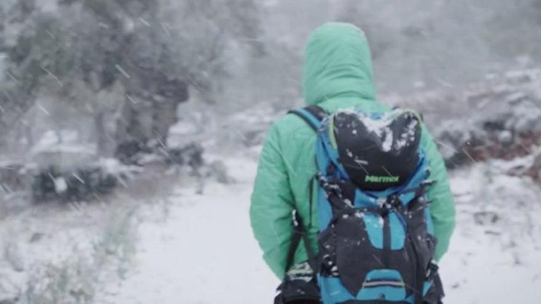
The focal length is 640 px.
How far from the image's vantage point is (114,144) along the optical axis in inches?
452

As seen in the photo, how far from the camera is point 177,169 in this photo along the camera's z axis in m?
11.1

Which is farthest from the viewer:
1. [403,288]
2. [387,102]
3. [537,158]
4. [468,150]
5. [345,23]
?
[387,102]

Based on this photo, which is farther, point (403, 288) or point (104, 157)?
point (104, 157)

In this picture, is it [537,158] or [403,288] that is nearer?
[403,288]

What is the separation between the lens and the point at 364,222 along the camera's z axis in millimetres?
1981

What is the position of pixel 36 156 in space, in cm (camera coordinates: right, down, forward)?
(-391, 7, 1065)

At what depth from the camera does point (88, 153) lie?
11336 millimetres

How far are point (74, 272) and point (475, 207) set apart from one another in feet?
16.2

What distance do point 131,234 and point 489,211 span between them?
4.19 metres

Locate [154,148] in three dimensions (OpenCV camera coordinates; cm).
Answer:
(-215, -7, 1173)

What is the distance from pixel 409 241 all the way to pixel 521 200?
650 cm

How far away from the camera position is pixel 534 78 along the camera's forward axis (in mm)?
15930

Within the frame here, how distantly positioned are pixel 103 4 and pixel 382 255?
29.3 feet

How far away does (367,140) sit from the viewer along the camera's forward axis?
2014mm

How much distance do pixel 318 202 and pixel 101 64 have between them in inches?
341

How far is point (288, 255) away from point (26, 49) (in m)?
8.07

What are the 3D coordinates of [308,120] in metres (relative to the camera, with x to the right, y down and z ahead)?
(0.13, -0.11, 2.22)

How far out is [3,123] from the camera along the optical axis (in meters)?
9.07

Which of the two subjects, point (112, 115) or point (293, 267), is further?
point (112, 115)

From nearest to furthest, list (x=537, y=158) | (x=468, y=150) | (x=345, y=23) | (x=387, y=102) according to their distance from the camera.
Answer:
(x=345, y=23) < (x=537, y=158) < (x=468, y=150) < (x=387, y=102)

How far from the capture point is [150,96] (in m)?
11.5

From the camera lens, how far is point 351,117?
2.07 metres
